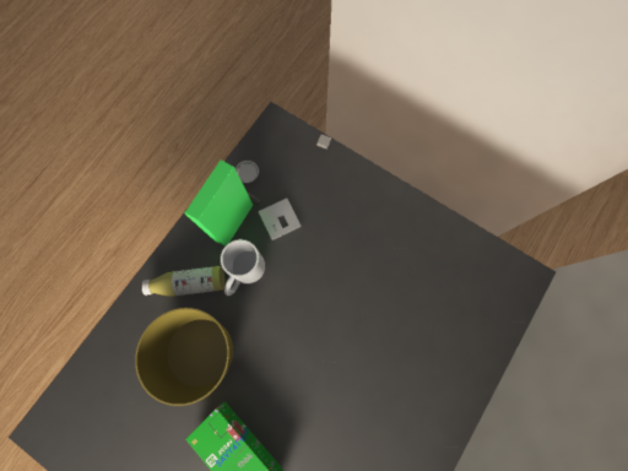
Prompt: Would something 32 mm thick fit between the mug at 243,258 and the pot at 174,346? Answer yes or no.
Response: Yes.

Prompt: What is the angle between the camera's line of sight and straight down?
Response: 14 deg.

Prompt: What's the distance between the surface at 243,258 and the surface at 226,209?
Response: 140 mm.

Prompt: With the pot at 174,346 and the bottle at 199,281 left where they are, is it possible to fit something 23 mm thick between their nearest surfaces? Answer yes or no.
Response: Yes.

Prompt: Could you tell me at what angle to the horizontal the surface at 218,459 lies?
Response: 0 deg.

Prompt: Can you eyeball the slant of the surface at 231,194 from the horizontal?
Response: 90 deg.

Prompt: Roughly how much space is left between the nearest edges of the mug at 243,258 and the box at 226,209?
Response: 30 mm.

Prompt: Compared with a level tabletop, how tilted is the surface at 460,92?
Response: 90 deg.

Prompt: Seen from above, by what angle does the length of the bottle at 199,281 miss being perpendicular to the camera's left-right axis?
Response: 84 deg.

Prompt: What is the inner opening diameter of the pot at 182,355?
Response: 158 mm.

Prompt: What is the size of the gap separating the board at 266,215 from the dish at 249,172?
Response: 70 mm.

